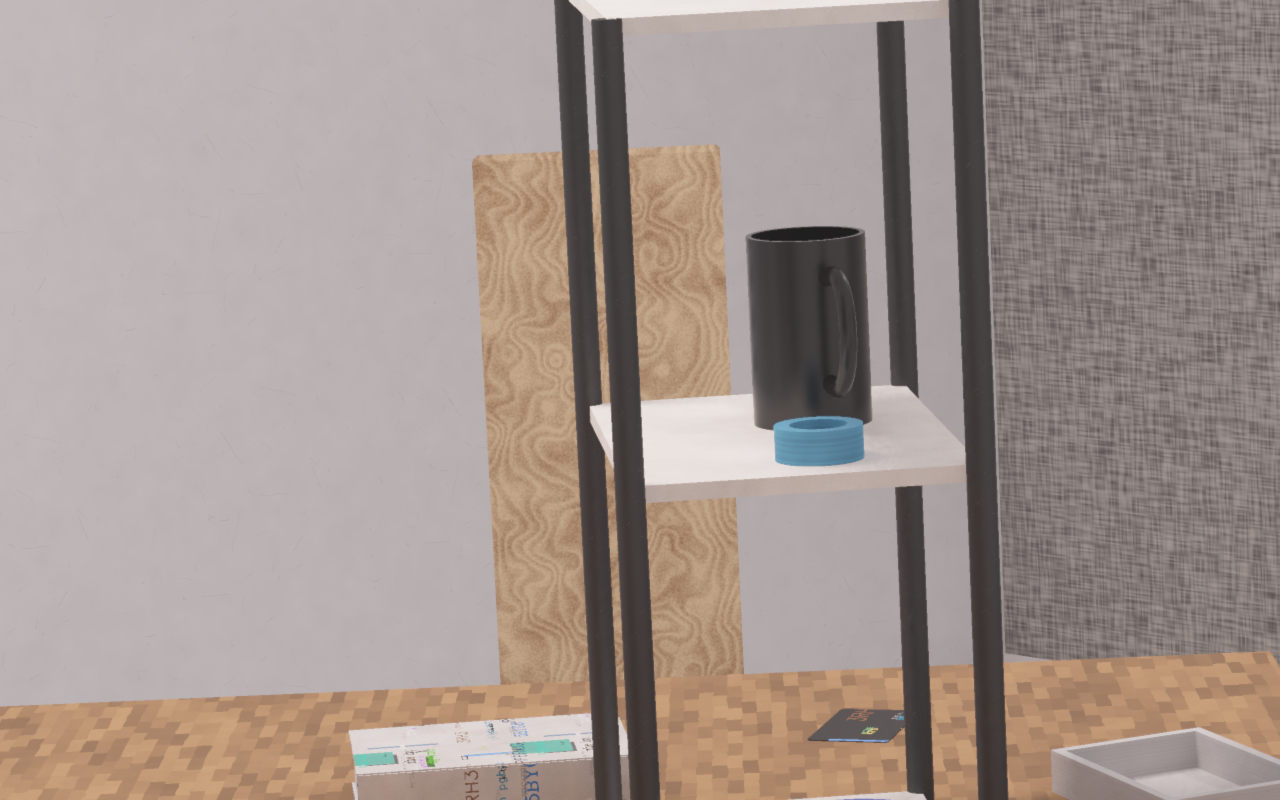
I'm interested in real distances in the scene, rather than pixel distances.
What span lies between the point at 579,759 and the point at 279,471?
324.6 centimetres

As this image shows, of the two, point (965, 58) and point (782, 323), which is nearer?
point (965, 58)

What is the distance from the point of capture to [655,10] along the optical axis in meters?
2.397

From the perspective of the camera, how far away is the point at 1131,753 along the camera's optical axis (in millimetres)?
2755

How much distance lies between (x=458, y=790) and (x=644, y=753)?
0.346 m

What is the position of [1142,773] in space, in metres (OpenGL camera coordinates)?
(0.308, -0.229, -2.760)

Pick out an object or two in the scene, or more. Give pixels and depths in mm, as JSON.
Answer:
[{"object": "card", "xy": [861, 726], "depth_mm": 2931}]

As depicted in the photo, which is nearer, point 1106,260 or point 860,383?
point 860,383

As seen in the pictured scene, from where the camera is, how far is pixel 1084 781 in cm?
270.4

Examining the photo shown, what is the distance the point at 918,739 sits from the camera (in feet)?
8.899

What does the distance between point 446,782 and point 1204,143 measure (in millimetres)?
4103

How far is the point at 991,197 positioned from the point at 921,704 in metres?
4.314

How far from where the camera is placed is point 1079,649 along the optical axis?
275.32 inches

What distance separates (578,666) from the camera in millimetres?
4485

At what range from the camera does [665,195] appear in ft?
14.457

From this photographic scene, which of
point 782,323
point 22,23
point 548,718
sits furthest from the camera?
point 22,23

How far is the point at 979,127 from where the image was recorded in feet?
7.803

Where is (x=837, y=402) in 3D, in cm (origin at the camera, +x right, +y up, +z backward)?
(11.1, -0.1, -253.9)
